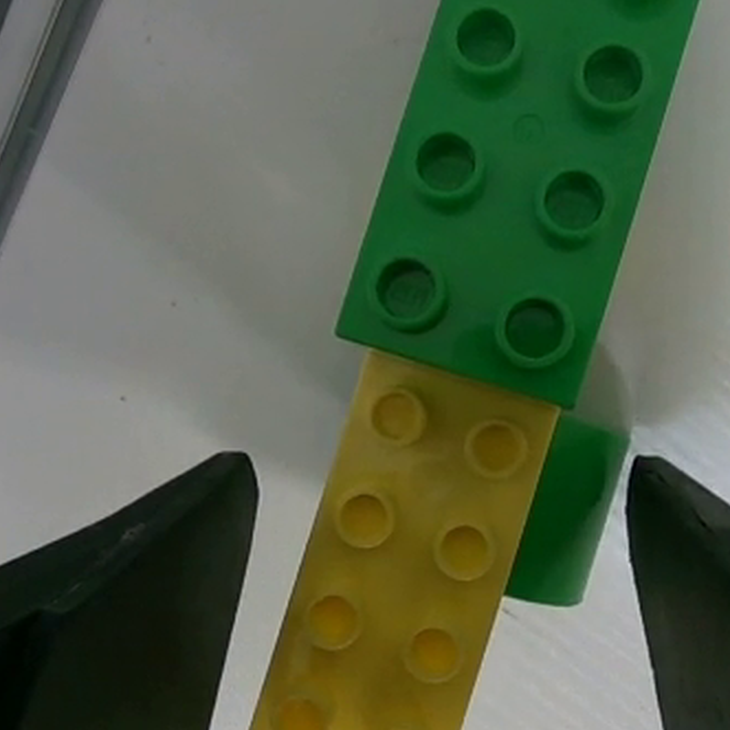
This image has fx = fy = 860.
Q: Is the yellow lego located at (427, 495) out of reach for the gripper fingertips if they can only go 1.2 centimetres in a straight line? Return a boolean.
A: true
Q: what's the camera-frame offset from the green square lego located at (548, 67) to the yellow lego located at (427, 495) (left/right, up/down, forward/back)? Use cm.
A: 1.6 centimetres left, 5.5 centimetres down, 1.9 centimetres forward
